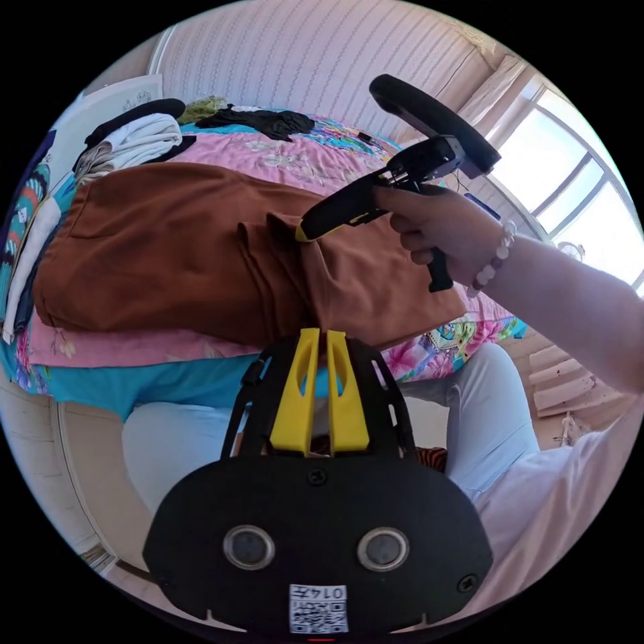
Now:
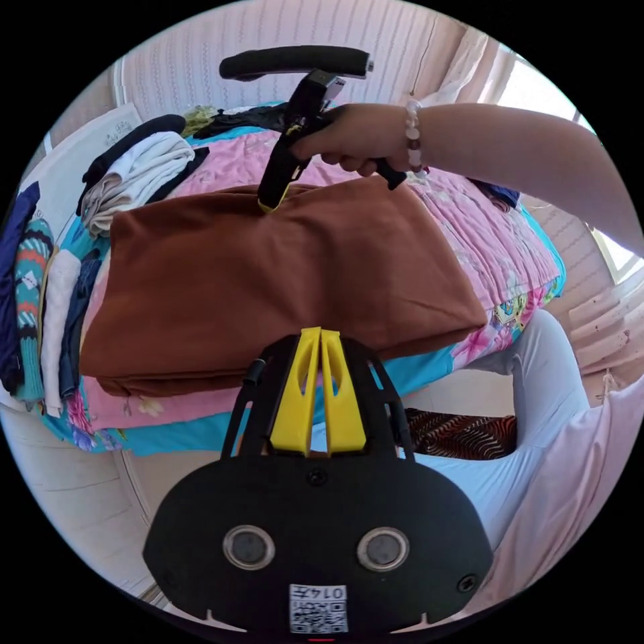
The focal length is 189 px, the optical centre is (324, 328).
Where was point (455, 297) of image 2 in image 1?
[359, 296]
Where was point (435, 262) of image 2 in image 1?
[345, 260]
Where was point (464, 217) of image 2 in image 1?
hidden
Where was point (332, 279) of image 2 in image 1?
[228, 259]
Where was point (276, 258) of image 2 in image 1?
[188, 234]
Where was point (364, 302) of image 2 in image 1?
[249, 282]
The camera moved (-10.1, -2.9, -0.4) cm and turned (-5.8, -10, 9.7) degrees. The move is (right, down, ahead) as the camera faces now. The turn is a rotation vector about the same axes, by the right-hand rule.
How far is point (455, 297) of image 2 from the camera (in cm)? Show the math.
Same point in image 1: (359, 296)
Lens distortion: too large to triangulate
Estimated depth ≈ 21.1 cm
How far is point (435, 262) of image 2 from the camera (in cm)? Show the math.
Same point in image 1: (345, 260)
Lens distortion: too large to triangulate
Estimated depth ≈ 22.2 cm
